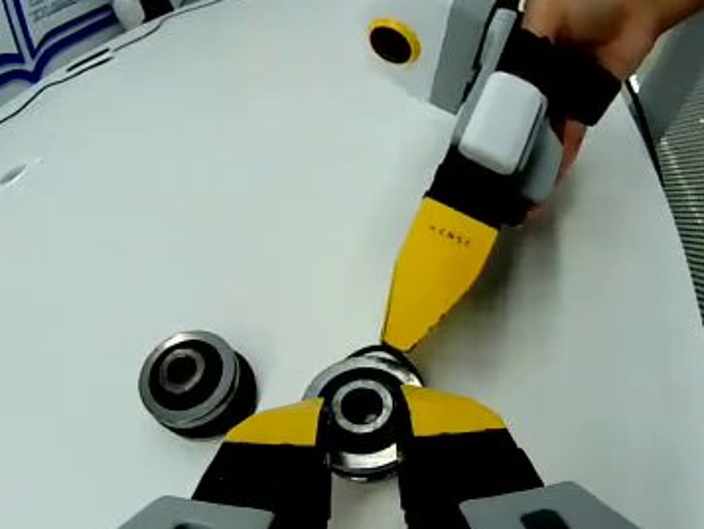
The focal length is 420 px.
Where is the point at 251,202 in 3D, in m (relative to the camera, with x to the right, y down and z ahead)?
(-0.061, -0.036, 0.244)

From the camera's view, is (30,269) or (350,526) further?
(30,269)

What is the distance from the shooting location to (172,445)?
5.54 inches

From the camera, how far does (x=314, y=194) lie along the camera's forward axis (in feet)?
0.788

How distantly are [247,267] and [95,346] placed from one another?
9.0 centimetres

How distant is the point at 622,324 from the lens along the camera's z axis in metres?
0.148

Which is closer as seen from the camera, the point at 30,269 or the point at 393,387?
the point at 393,387

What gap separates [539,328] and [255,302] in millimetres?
124

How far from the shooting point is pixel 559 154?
14.4 centimetres

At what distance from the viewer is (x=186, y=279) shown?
0.669ft

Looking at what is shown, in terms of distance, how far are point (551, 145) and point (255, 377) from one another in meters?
0.145

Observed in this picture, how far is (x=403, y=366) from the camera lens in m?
0.140

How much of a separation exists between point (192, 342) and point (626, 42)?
0.229 meters

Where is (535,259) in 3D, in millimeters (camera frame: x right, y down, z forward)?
(85, 0, 181)

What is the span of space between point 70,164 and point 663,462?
1.569 feet

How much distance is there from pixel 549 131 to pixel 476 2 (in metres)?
0.056

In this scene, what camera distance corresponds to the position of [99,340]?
18.0 centimetres

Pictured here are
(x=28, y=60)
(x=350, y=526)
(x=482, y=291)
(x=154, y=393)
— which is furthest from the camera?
(x=28, y=60)

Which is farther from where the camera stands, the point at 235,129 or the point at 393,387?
the point at 235,129

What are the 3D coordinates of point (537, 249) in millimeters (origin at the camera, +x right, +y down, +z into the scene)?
(88, -5, 185)

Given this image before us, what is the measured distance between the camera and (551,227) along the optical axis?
0.635 ft

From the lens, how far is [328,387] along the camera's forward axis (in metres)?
0.132

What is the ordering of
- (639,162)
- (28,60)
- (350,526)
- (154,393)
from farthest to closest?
(28,60)
(639,162)
(154,393)
(350,526)
